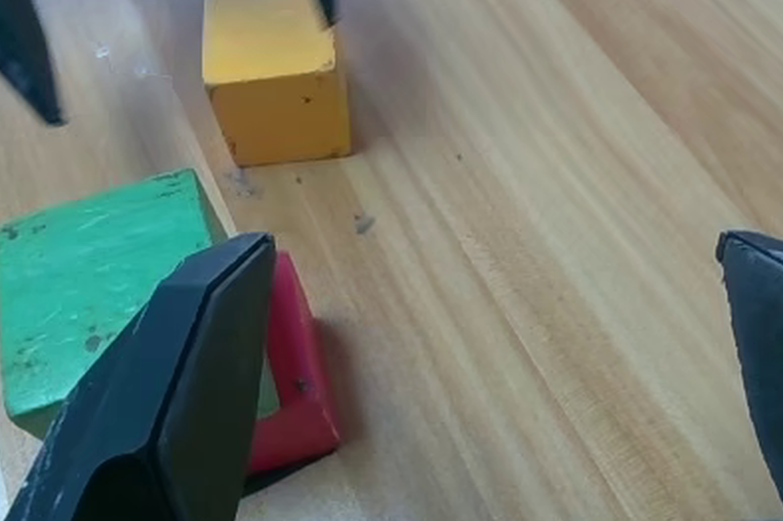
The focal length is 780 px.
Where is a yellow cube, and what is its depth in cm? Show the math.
Location: (274, 78)
Opposite edges: (205, 80), (339, 66)
Size in pixels = sqrt((339 - 205)^2 + (80 - 66)^2) = 135 px
Real size ≈ 3.9 cm
Depth = focal length * real size / size in pixels = 780 * 3.9 / 135 = 22.5 cm
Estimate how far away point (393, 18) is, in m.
0.291
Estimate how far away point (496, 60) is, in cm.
27.7
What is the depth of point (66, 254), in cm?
14.4
